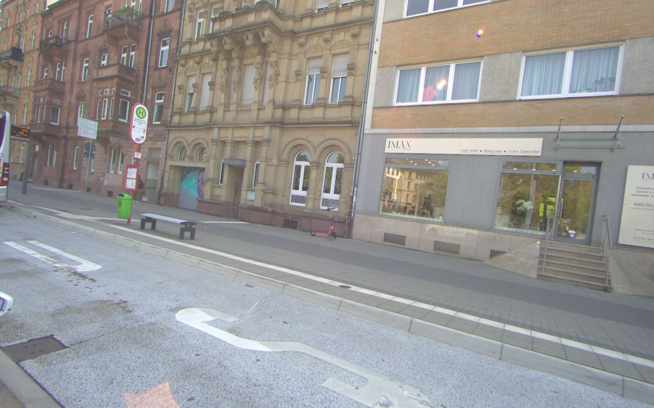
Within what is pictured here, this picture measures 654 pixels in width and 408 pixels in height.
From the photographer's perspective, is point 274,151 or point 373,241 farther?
point 274,151

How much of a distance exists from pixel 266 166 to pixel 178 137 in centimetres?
773

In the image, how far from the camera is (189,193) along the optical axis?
69.6ft

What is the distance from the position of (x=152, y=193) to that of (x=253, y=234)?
14.7 meters

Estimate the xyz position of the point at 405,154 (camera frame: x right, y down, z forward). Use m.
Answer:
(3.03, -2.21, 13.22)

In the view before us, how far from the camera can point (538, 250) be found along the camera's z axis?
10.2 meters

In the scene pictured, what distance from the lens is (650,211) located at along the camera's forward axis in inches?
371

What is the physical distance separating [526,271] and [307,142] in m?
10.2

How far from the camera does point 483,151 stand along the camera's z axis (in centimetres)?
1174

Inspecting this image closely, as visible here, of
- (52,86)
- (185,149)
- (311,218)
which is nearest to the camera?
(311,218)

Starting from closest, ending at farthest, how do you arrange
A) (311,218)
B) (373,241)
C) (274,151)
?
(373,241) → (311,218) → (274,151)

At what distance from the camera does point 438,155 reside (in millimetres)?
12558

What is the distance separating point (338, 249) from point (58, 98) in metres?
31.2

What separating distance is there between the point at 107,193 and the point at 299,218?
55.6 ft

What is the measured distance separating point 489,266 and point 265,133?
447 inches

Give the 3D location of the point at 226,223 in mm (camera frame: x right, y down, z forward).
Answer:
(-4625, 440, 15163)

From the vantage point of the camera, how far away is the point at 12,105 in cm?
3547

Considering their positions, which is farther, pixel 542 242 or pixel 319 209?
pixel 319 209

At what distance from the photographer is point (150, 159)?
21992mm

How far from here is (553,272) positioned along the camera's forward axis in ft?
30.4

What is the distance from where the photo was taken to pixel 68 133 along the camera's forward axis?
93.4 ft

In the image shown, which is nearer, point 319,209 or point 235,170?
point 319,209

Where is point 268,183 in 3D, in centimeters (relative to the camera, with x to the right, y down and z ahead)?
(-295, -138, 1645)
